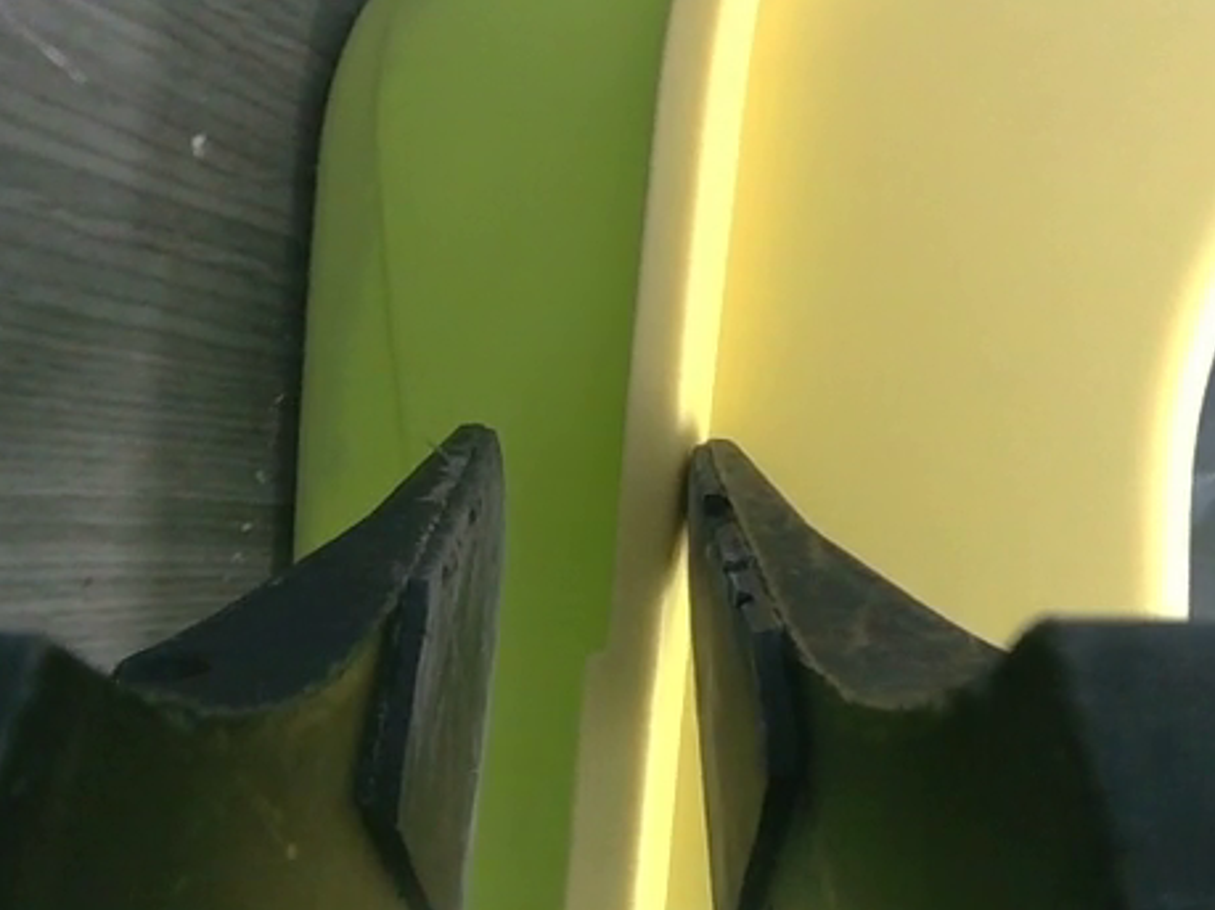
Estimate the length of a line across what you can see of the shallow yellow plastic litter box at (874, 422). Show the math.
True size ≈ 13.4 cm
Edges: (318, 201), (1186, 547)
Size in pixels = sqrt((1186 - 318)^2 + (547 - 201)^2) = 934 px
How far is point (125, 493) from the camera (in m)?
0.169
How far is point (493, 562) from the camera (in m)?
0.130
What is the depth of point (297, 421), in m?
0.203
